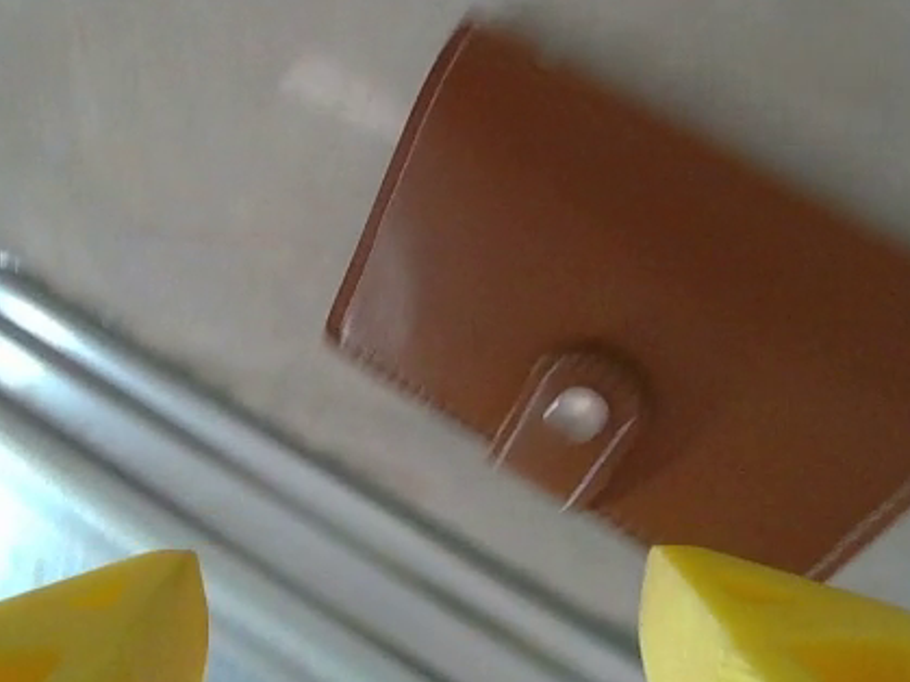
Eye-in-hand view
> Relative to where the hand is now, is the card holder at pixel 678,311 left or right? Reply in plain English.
Horizontally, the card holder at pixel 678,311 is offset from the gripper to the right.
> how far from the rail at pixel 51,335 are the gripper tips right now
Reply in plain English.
The gap from the gripper tips to the rail at pixel 51,335 is around 7.3 in.
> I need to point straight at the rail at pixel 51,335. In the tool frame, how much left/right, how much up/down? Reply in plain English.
The in-plane displacement from the gripper axis to the rail at pixel 51,335 amounts to 4.1 in left and 2.1 in down.
